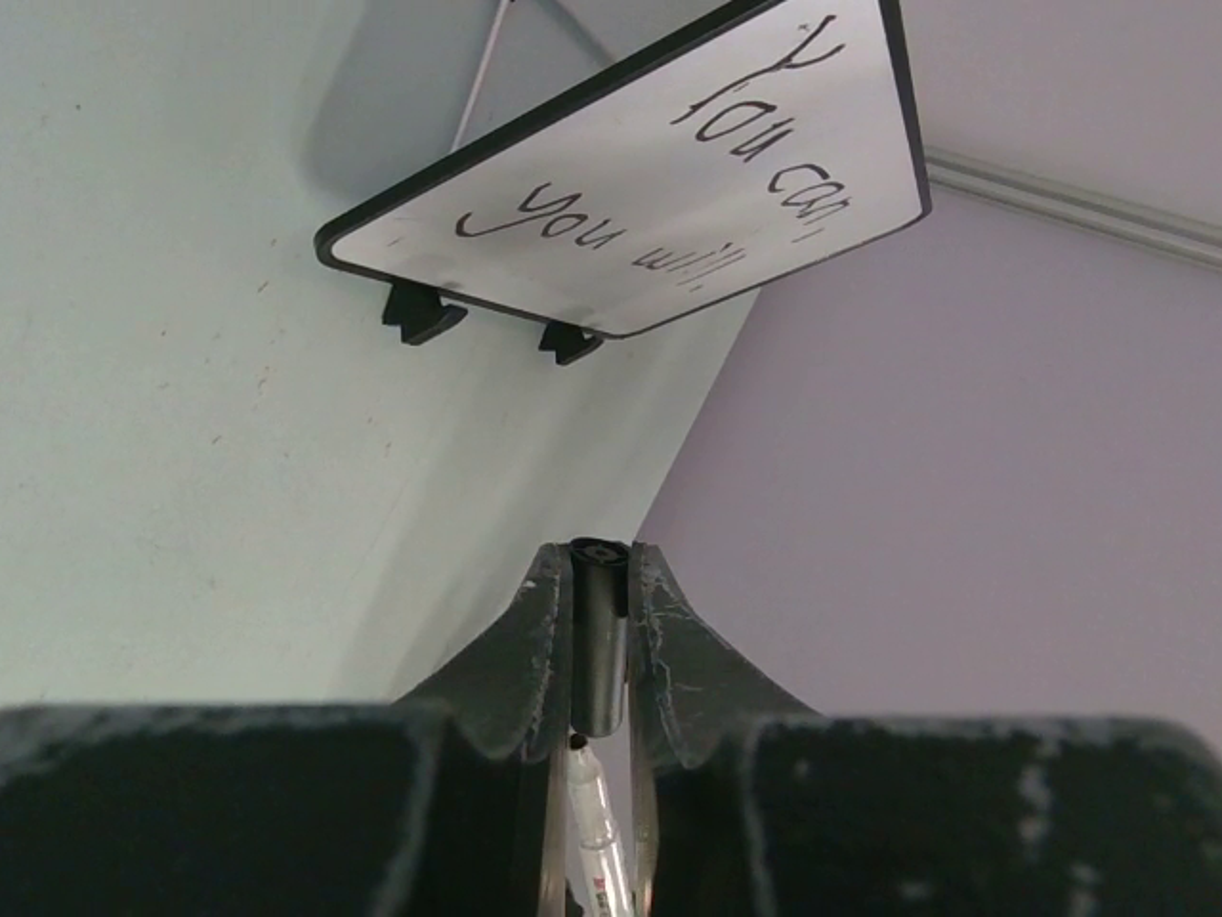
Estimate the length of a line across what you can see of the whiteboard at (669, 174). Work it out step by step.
True size: about 20.6 cm
Endpoints: (408, 280), (909, 78)
Size in pixels = sqrt((909 - 408)^2 + (280 - 78)^2) = 540 px
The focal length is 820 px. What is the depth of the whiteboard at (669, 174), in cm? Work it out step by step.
Depth = focal length * true size / size in pixels = 820 * 20.6 / 540 = 31.3 cm
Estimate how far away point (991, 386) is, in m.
0.820
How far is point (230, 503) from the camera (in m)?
0.342
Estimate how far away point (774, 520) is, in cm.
85.1
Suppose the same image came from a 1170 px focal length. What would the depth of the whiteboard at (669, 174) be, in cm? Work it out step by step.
Depth = focal length * true size / size in pixels = 1170 * 20.6 / 540 = 44.6 cm
